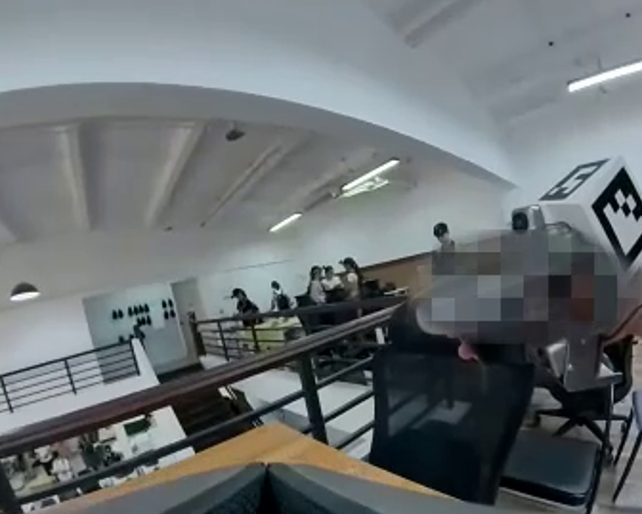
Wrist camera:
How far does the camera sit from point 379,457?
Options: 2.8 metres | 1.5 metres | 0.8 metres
0.8 metres
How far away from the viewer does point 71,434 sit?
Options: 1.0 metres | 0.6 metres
0.6 metres
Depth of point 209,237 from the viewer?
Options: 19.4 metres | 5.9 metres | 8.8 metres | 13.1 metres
5.9 metres
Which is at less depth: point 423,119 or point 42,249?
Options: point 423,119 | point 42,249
point 423,119
